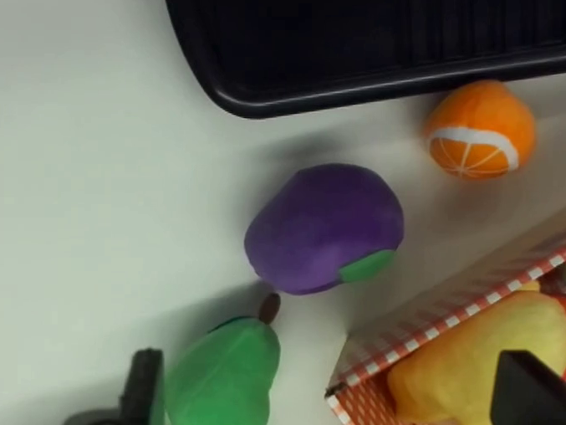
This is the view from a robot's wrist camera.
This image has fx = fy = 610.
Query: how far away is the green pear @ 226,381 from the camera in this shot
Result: 33.7 cm
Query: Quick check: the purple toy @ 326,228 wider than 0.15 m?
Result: No
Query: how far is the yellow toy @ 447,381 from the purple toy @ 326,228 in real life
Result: 9.8 cm
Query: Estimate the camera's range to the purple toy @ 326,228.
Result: 31.4 cm
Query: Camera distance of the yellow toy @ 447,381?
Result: 30.8 cm
